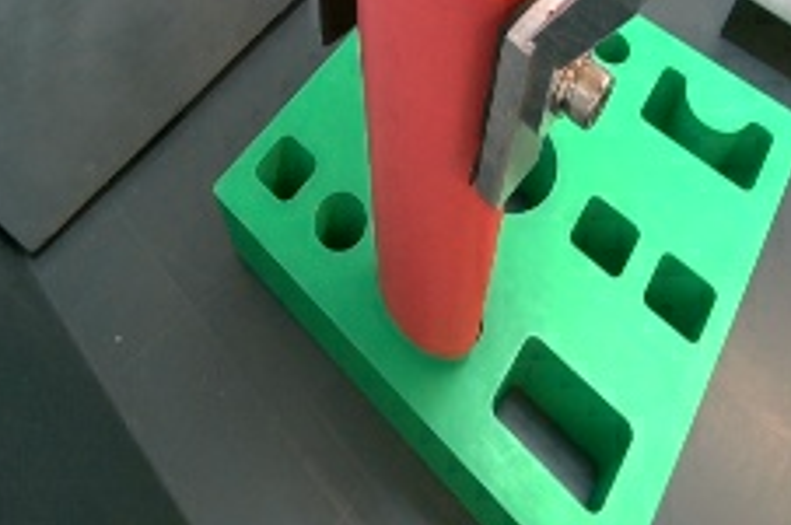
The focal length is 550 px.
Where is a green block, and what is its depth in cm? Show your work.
Pixel: (631, 257)
Edges: (394, 420), (718, 66)
Size in the image = √((718 - 394)² + (420 - 66)²) = 480 px
Real size ≈ 23.7 cm
Distance from the camera = focal length · real size / size in the image = 550 · 23.7 / 480 = 27.2 cm
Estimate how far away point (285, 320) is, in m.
0.310
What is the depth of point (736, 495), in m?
0.263
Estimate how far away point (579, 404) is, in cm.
25.4
